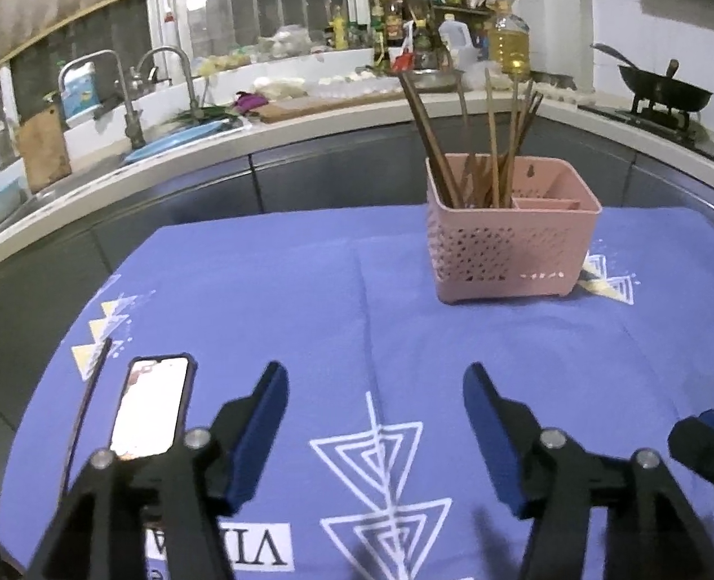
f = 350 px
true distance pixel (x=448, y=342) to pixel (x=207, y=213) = 0.57m
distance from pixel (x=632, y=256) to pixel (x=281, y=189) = 0.65m
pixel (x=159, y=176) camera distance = 0.57m
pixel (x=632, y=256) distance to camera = 0.36m
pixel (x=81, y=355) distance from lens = 0.31m
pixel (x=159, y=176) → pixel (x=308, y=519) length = 0.64m
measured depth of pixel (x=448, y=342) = 0.29m
